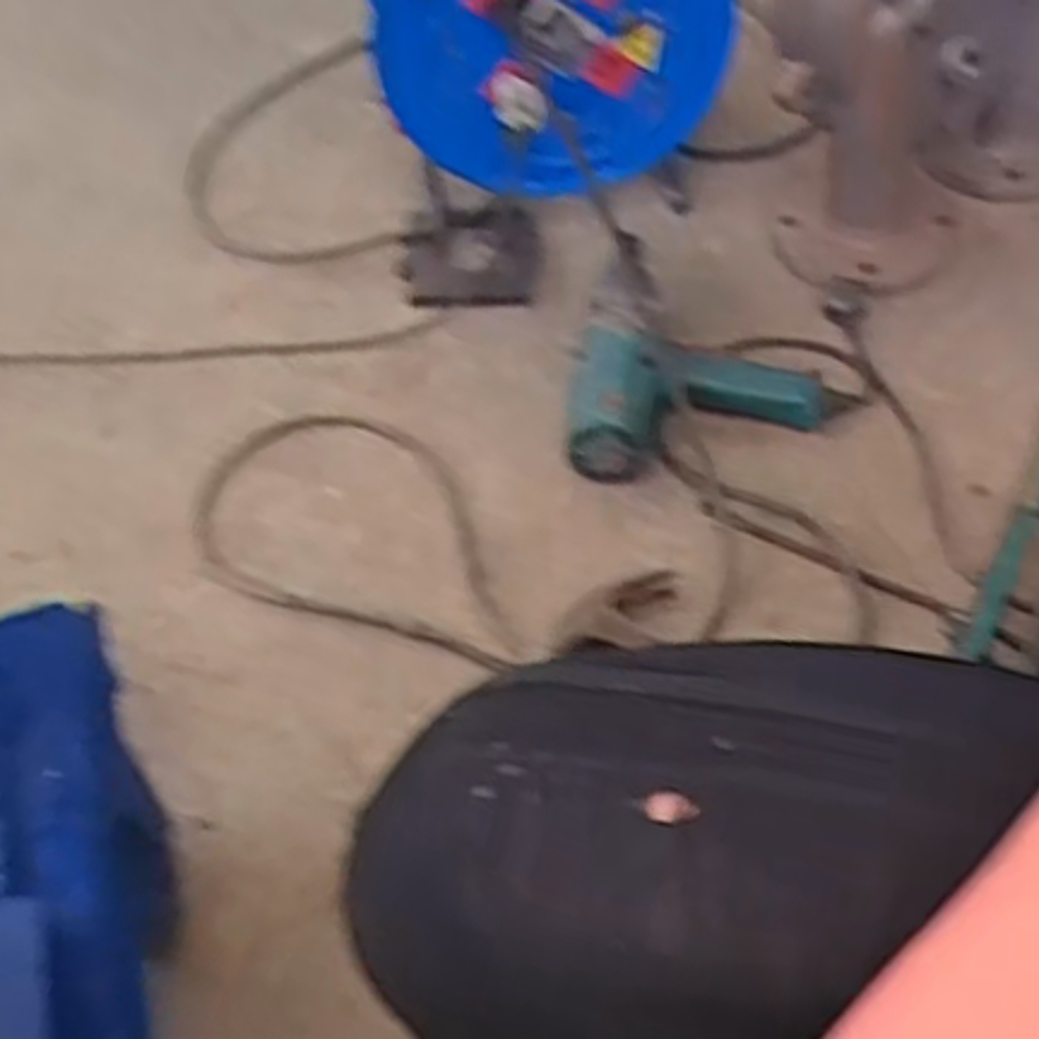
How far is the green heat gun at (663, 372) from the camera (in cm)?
113.1
